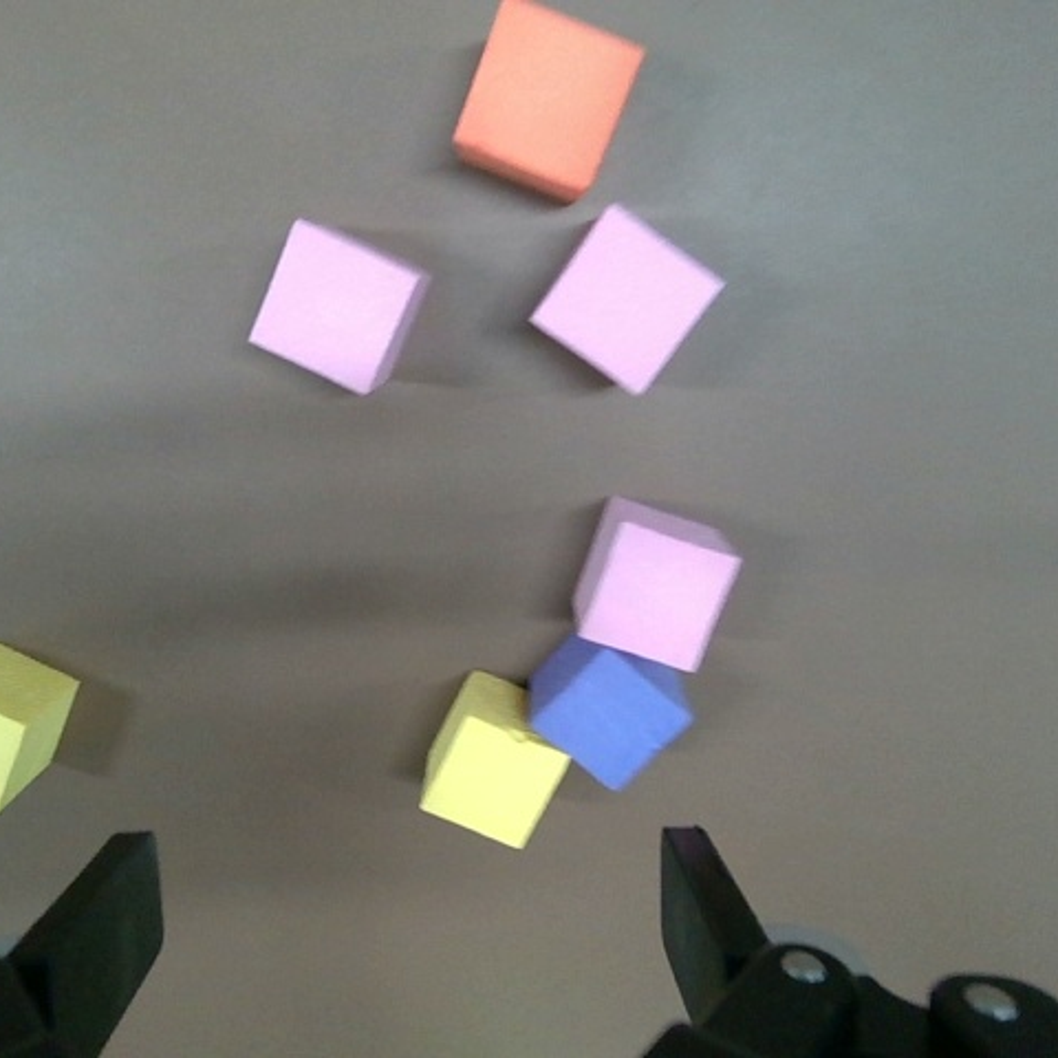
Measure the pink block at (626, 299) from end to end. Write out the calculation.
True size ≈ 6.0 cm
Opposite edges: (584, 358), (668, 242)
Size in the image = sqrt((668 - 584)^2 + (358 - 242)^2) = 143 px
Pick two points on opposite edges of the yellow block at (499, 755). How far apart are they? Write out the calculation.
True size ≈ 7.2 cm
Opposite edges: (465, 825), (526, 703)
Size in the image = sqrt((526 - 465)^2 + (825 - 703)^2) = 136 px
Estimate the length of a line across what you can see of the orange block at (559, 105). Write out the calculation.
True size ≈ 6.2 cm
Opposite edges: (476, 72), (613, 127)
Size in the image = sqrt((613 - 476)^2 + (127 - 72)^2) = 148 px
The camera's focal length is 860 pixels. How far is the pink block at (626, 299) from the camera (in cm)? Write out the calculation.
Depth = focal length * true size / size in the image = 860 * 6.0 / 143 = 36.1 cm
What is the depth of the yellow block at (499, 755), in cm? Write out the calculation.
Depth = focal length * true size / size in the image = 860 * 7.2 / 136 = 45.5 cm
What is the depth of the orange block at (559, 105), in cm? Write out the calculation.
Depth = focal length * true size / size in the image = 860 * 6.2 / 148 = 36.0 cm
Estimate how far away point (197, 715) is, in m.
0.513
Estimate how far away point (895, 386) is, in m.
0.432
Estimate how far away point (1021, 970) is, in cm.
51.8
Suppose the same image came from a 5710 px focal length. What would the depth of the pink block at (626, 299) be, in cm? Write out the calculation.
Depth = focal length * true size / size in the image = 5710 * 6.0 / 143 = 239.6 cm
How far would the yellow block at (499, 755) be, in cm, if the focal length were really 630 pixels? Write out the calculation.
Depth = focal length * true size / size in the image = 630 * 7.2 / 136 = 33.4 cm
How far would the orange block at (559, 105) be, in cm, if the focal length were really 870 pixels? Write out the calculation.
Depth = focal length * true size / size in the image = 870 * 6.2 / 148 = 36.4 cm
